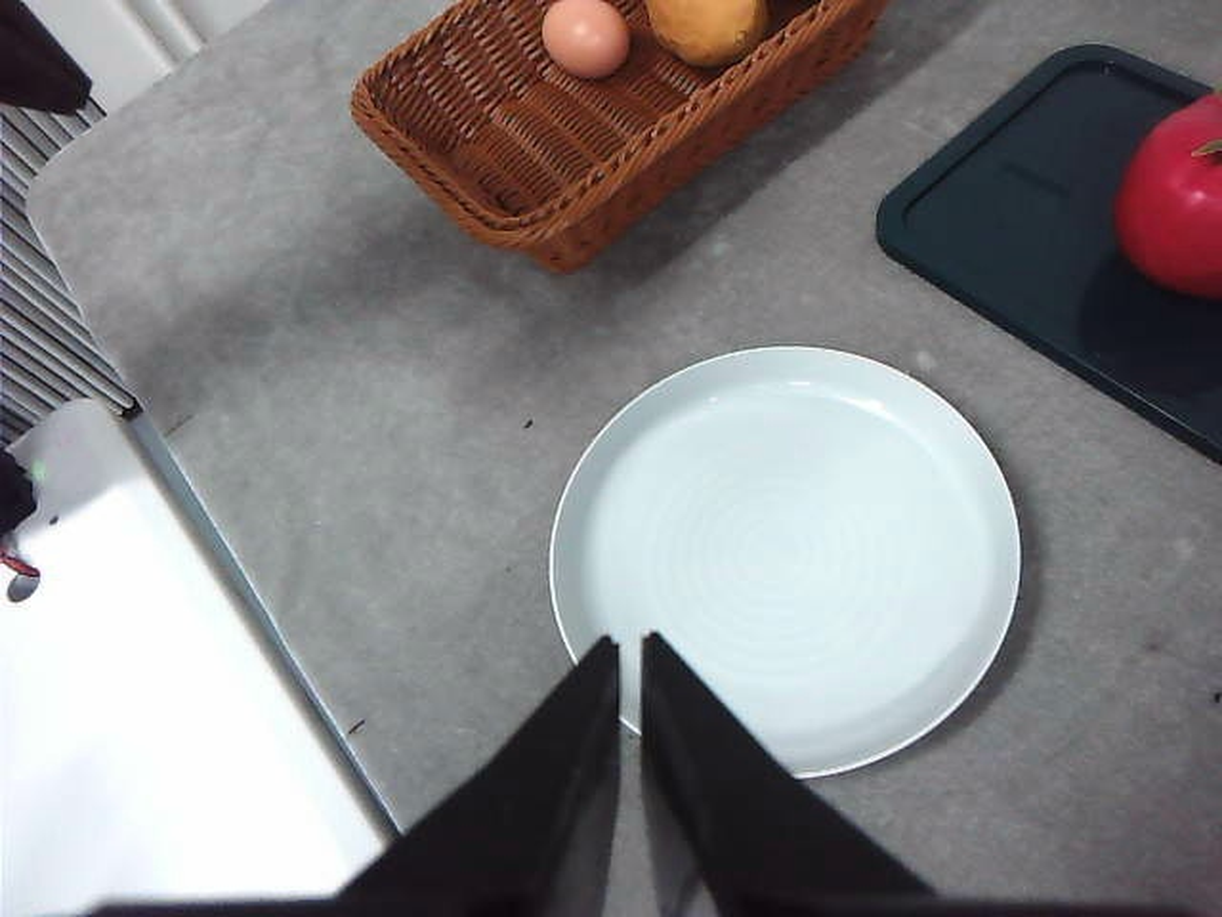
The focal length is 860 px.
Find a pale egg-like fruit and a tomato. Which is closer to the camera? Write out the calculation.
Pale egg-like fruit: at (587, 35), depth ~ 49.4 cm
Tomato: at (1175, 191), depth ~ 32.4 cm
Compare the depths: 32.4 < 49.4
Closer to the camera: tomato
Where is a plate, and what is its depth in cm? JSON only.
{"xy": [783, 554], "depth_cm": 35.5}
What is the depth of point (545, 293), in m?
0.46
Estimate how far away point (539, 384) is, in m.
0.43
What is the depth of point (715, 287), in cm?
43.5
